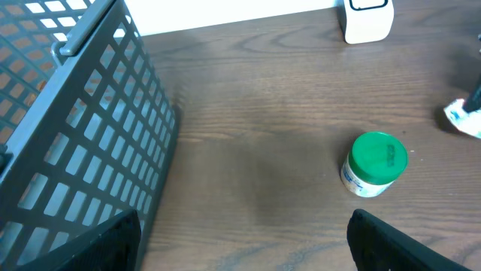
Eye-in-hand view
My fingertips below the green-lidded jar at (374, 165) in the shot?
Yes.
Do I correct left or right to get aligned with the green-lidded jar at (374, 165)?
right
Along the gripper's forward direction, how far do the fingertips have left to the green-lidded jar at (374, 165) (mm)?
Approximately 179 millimeters.
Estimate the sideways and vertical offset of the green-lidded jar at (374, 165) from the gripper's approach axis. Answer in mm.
Right: 162 millimeters / down: 91 millimeters.
